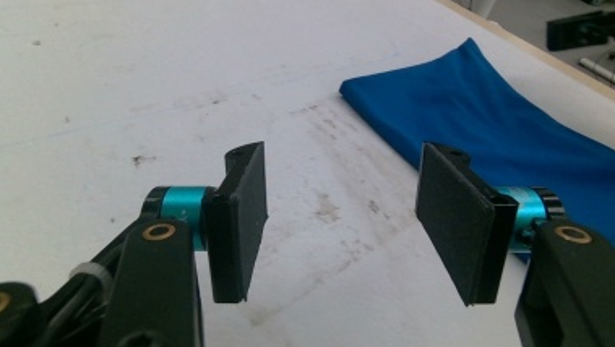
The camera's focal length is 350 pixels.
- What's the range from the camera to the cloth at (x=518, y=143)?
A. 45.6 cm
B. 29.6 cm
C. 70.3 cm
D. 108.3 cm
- B. 29.6 cm
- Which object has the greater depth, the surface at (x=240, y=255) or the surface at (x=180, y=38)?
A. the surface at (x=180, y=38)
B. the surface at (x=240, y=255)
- A. the surface at (x=180, y=38)
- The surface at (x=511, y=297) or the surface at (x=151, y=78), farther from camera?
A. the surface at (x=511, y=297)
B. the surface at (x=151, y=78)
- B. the surface at (x=151, y=78)
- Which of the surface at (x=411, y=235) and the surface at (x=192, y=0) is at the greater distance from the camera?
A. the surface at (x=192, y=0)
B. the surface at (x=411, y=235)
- A. the surface at (x=192, y=0)
